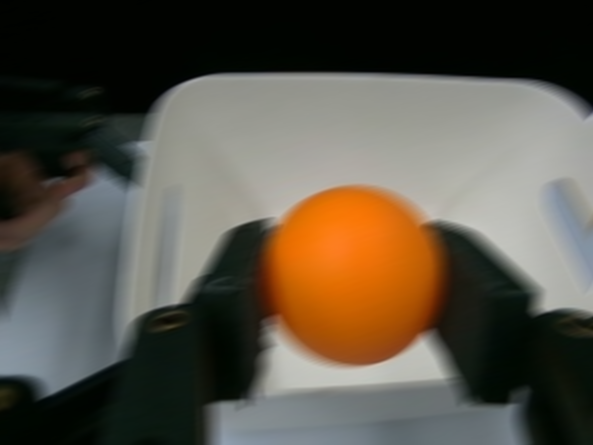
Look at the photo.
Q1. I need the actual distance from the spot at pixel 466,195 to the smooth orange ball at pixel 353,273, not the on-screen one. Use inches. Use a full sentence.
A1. Taking depth into account, the spot at pixel 466,195 and the smooth orange ball at pixel 353,273 are 12.4 inches apart.

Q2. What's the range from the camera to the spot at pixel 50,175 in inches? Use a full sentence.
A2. The spot at pixel 50,175 sits 9.8 inches from the camera.

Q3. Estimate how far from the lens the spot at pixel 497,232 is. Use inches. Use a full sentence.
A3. The distance from the camera to the spot at pixel 497,232 is 13.0 inches.

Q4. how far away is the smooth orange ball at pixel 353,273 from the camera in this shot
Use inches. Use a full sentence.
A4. Looking through the camera, the smooth orange ball at pixel 353,273 is about 2.8 inches away.

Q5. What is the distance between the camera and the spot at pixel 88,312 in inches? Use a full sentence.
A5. The image puts the spot at pixel 88,312 at a depth of 12.1 inches.

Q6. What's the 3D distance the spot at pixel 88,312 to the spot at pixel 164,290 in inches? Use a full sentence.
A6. The actual distance between the spot at pixel 88,312 and the spot at pixel 164,290 is close to 2.2 inches.

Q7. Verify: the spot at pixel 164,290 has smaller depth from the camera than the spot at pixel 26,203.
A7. no

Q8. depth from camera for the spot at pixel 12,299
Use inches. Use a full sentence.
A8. The camera is separated from the spot at pixel 12,299 by 12.1 inches.

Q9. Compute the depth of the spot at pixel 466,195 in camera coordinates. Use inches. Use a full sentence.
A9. The spot at pixel 466,195 lies at roughly 13.9 inches from the camera.

